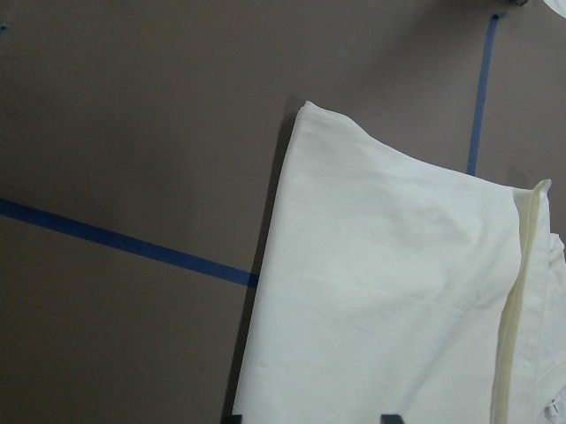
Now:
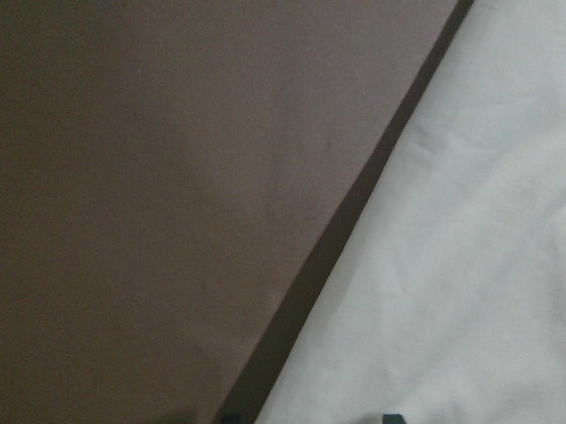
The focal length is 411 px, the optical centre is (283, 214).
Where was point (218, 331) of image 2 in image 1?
out of view
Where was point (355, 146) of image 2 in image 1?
out of view
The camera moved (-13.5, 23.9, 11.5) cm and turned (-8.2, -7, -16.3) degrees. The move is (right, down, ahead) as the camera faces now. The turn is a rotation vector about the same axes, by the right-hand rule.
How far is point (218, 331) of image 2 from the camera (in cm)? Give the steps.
In image 1: out of view, so can't triangulate
Depth ≈ 16.1 cm
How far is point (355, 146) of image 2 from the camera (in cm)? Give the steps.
In image 1: out of view, so can't triangulate
Depth ≈ 17.3 cm
